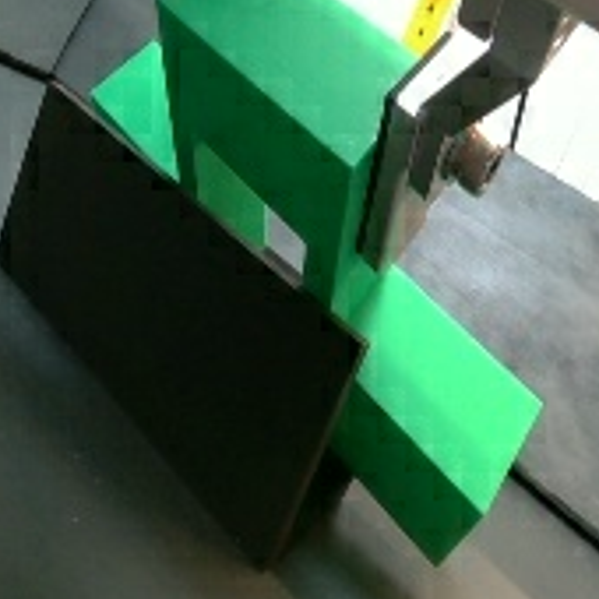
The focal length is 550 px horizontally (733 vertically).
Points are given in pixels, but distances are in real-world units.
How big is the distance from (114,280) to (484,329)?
280 mm

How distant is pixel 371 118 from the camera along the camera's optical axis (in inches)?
6.18

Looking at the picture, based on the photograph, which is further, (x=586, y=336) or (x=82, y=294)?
(x=586, y=336)

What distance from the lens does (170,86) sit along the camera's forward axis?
186 mm

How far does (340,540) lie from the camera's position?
0.17 metres

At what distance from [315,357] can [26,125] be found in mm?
278

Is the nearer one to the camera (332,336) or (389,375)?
(332,336)

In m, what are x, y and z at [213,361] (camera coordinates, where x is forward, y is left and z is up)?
(0.143, 0.023, -0.012)

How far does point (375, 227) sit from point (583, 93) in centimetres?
43.3

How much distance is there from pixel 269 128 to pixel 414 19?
0.42m

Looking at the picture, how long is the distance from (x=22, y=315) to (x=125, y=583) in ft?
0.27

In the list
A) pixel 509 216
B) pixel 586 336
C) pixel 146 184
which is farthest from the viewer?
pixel 509 216

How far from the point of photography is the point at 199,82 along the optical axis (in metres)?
0.18

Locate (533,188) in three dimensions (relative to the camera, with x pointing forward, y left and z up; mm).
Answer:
(435, -180, 65)

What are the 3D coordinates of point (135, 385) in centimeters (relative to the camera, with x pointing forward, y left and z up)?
(15.3, 4.6, -1.8)

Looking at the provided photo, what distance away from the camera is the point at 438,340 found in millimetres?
157

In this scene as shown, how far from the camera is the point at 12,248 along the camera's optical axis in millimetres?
173

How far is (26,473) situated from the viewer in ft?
0.37

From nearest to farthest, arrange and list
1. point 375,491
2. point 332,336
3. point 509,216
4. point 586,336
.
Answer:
point 332,336
point 375,491
point 586,336
point 509,216

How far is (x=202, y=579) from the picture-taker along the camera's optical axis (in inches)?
4.81

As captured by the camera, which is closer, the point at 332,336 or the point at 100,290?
the point at 332,336

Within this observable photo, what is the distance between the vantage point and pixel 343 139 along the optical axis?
153 millimetres

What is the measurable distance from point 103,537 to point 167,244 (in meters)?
0.06
